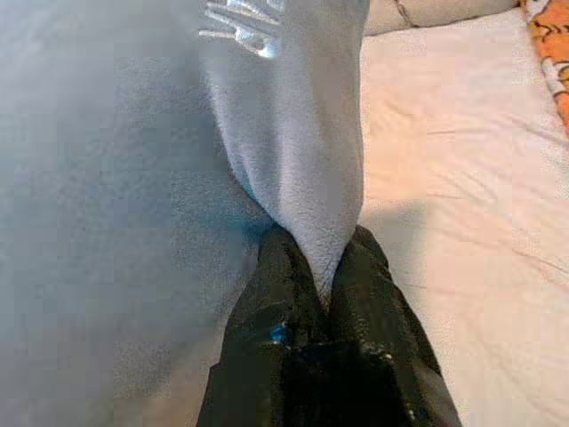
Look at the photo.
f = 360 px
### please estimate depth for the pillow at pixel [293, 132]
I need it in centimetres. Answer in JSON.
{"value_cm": 8.9}

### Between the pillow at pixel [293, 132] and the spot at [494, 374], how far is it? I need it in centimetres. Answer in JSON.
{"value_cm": 25.4}

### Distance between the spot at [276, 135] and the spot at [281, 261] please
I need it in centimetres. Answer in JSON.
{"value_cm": 3.2}

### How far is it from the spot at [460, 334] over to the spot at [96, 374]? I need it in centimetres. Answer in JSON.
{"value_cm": 27.0}

